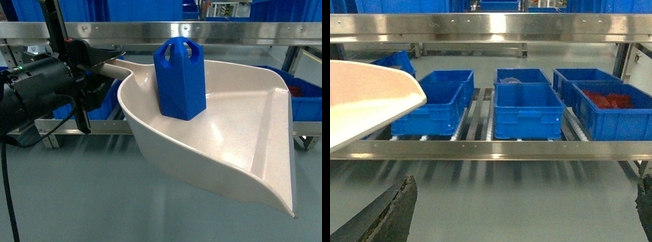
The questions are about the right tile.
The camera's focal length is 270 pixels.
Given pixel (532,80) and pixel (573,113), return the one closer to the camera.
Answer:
pixel (573,113)
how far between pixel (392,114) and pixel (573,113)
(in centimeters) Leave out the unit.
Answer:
153.2
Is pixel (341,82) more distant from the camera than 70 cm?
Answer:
no
